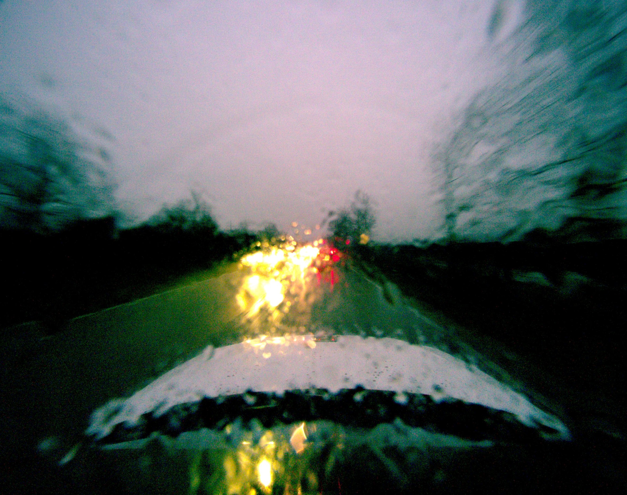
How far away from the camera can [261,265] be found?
16827mm

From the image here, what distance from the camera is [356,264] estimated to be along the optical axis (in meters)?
20.5

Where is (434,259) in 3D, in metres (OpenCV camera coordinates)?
(7.33, 0.82, 14.79)

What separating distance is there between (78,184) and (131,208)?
256 cm

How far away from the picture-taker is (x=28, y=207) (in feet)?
33.0

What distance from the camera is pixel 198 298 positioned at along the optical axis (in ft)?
23.5

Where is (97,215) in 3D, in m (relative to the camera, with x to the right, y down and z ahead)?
(-11.16, -1.52, 11.86)

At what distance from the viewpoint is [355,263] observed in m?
20.6

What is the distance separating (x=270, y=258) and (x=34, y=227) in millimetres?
10930

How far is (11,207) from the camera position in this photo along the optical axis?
9068 mm

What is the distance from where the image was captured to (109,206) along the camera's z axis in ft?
38.6

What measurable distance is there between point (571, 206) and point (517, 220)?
132 centimetres

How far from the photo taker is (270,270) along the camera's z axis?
16.8 meters

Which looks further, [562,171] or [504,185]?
[504,185]

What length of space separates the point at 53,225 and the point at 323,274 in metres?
15.3

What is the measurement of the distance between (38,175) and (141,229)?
6185mm

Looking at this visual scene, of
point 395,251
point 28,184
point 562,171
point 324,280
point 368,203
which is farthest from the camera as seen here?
point 368,203

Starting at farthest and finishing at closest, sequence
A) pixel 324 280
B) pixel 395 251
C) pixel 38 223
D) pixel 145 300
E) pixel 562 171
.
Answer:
pixel 395 251 → pixel 324 280 → pixel 38 223 → pixel 145 300 → pixel 562 171

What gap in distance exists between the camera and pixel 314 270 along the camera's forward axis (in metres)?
19.4

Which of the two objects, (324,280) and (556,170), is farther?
(324,280)

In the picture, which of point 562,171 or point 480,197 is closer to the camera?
point 562,171

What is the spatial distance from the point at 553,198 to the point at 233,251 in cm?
2639

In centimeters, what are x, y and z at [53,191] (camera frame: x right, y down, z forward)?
(-1110, -227, 986)
